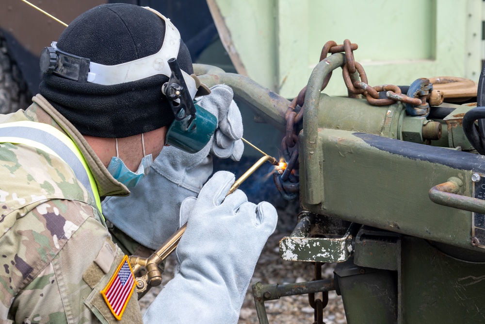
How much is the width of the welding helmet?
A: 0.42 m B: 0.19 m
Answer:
B
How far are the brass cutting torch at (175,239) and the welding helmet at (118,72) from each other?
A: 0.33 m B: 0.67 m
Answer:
A
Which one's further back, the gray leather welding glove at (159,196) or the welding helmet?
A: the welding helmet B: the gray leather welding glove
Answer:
B
